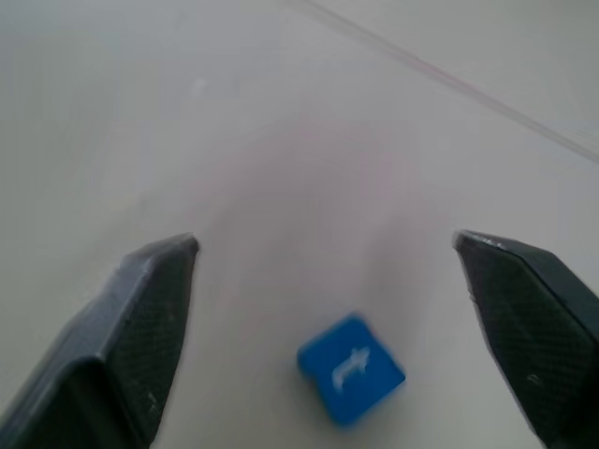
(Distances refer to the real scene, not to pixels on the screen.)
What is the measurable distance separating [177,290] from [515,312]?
2.80 inches

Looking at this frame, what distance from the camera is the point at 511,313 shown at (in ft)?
0.25

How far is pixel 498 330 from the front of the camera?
82mm

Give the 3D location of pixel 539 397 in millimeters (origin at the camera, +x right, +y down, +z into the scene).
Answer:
(45, 32, 68)

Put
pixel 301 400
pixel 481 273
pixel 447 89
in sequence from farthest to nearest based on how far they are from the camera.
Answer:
pixel 447 89 > pixel 301 400 > pixel 481 273

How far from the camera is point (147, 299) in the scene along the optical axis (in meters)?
0.07

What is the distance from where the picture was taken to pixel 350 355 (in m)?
0.12

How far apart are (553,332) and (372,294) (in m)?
0.07

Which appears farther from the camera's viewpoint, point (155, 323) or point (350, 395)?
point (350, 395)

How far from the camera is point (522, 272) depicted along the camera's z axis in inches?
2.80

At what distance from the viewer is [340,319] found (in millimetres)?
131

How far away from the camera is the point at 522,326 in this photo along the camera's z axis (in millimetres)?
72

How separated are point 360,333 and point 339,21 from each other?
0.19 m

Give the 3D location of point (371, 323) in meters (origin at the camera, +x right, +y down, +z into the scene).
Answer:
(0.027, 0.035, 0.131)

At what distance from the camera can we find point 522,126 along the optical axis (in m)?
0.19

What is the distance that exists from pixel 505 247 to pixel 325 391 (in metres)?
0.07

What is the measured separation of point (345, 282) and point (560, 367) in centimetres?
7.9

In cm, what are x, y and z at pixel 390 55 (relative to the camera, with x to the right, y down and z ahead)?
(5.4, -9.6, 20.9)

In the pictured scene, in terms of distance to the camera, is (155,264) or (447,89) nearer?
(155,264)

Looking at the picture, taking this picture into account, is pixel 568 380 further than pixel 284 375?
No

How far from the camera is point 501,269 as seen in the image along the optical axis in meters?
0.08

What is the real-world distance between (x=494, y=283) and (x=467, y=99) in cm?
14.9

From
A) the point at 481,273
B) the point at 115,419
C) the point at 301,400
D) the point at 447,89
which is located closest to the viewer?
the point at 115,419
